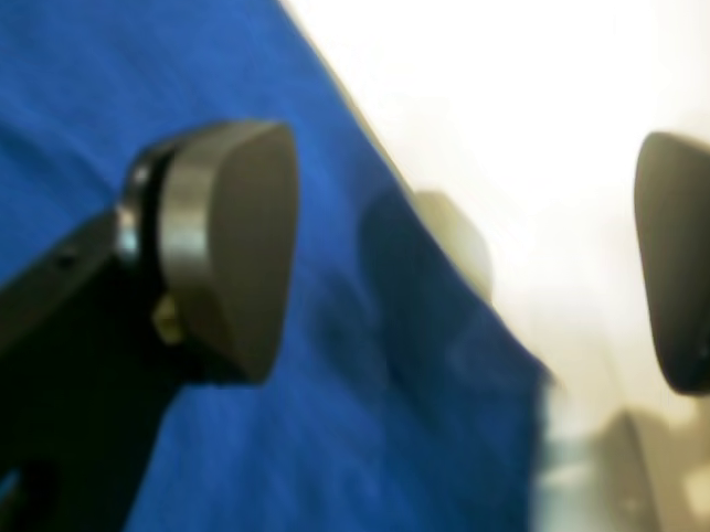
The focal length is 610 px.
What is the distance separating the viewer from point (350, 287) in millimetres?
177

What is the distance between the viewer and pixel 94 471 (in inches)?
3.01

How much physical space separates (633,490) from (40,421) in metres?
0.14

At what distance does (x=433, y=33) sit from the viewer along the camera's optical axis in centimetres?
16.0

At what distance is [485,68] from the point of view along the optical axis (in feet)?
0.51

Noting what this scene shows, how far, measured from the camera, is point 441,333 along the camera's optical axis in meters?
0.17

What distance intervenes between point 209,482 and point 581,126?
0.15 metres

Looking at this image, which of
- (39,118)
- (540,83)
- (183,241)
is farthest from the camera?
(39,118)

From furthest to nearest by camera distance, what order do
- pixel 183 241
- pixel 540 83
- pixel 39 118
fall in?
1. pixel 39 118
2. pixel 540 83
3. pixel 183 241

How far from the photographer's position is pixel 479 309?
0.16m

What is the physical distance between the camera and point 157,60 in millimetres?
198

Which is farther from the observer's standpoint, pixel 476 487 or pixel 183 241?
pixel 476 487

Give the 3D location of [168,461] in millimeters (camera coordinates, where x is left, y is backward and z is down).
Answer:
(57, -207, 61)

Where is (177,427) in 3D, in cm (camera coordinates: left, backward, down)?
(5.4, -20.5, 5.0)

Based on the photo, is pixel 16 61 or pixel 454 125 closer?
pixel 454 125

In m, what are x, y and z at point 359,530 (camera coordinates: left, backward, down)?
(-0.002, -0.182, 0.076)

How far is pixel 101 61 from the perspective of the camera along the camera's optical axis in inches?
8.13

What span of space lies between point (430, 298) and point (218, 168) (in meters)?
0.10

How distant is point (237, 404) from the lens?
196 mm

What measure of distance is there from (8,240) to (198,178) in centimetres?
17.9

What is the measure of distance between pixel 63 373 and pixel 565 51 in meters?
0.13

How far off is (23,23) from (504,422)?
202mm

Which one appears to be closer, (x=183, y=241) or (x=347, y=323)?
(x=183, y=241)
